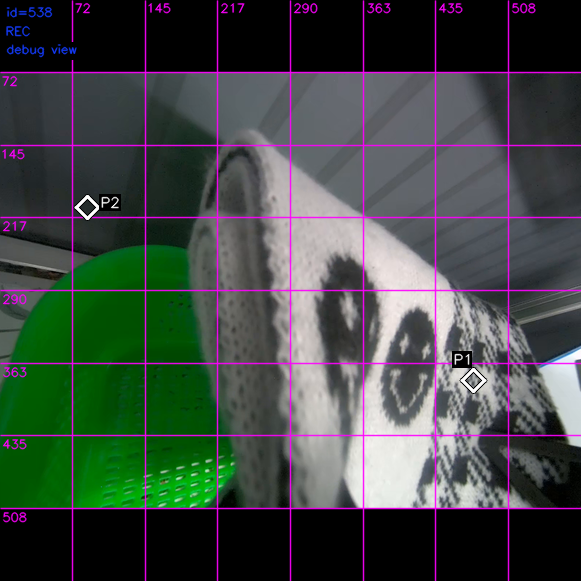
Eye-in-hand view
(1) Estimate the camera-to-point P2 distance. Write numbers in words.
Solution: one hundred eighty-five millimetres
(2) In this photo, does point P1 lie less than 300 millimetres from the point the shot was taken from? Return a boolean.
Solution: true
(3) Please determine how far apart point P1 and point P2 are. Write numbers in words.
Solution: three hundred fifteen millimetres
